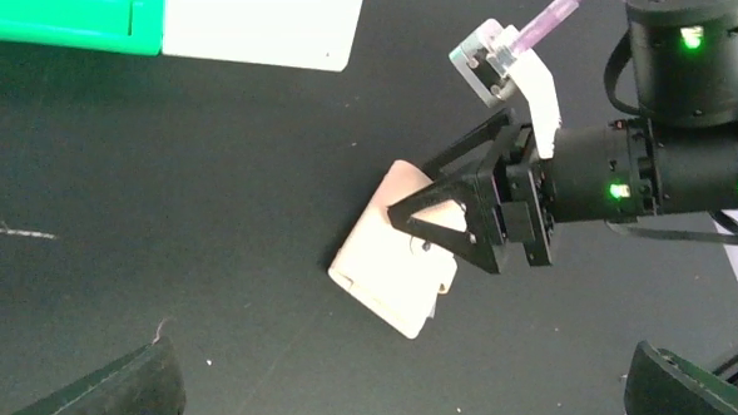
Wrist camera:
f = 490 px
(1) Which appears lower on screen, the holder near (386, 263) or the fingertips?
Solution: the fingertips
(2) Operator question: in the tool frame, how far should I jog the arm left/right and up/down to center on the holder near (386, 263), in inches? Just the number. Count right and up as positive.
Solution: -0.5, -4.2
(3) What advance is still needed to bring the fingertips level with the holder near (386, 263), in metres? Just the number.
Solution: 0.205
